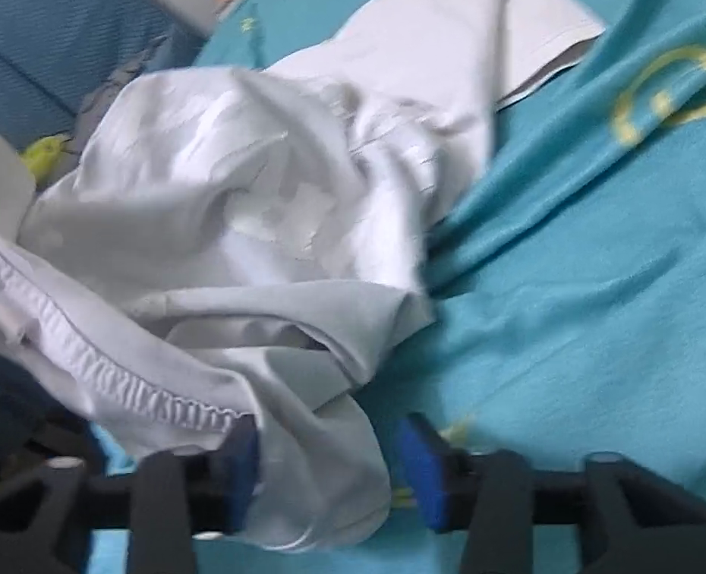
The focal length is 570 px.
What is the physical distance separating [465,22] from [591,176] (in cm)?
13.9

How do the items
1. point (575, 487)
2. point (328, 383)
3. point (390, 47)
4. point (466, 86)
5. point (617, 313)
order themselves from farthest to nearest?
1. point (390, 47)
2. point (466, 86)
3. point (617, 313)
4. point (328, 383)
5. point (575, 487)

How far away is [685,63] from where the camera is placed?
0.657 ft

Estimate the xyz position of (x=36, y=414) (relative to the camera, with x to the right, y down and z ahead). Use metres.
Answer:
(-0.716, 0.290, 1.120)

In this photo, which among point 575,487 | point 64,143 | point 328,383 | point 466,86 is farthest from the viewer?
point 64,143

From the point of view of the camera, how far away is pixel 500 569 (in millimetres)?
61

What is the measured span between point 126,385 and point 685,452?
150 millimetres

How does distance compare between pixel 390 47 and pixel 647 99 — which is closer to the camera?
pixel 647 99

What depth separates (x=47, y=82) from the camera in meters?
1.231

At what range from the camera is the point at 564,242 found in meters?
0.210

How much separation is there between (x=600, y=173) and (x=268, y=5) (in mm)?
610

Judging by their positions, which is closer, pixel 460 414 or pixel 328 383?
pixel 328 383

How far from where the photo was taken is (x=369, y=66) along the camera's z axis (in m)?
0.348

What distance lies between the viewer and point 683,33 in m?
0.200

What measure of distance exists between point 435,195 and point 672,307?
0.115m

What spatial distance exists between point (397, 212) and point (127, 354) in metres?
0.121

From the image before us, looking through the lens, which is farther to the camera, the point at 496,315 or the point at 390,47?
the point at 390,47

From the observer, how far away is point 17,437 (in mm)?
1046

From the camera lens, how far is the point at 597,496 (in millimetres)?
79

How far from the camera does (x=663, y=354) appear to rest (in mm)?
156

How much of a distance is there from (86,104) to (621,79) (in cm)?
126.6

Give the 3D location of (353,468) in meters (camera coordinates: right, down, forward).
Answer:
(0.000, 0.049, 0.148)

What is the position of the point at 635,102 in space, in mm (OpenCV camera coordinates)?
(119, -78, 208)
